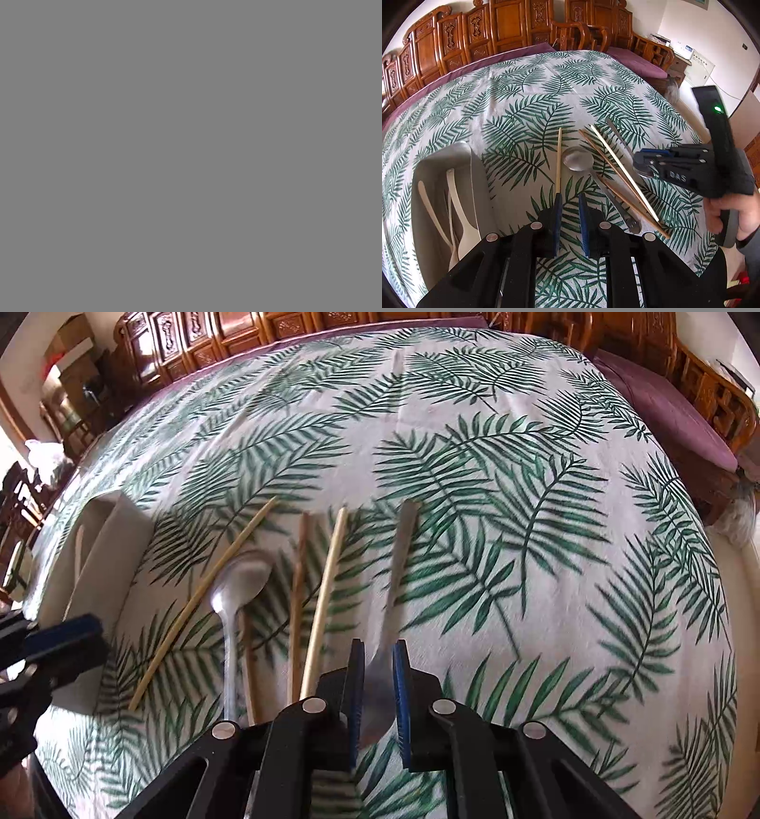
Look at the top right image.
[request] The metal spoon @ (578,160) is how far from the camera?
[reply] 21.5 centimetres
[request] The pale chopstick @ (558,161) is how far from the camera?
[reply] 21.3 centimetres
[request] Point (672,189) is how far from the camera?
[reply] 20.7 centimetres
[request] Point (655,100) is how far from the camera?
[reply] 34.8 centimetres
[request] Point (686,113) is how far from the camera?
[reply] 123.7 centimetres
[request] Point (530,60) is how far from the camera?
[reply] 41.3 centimetres
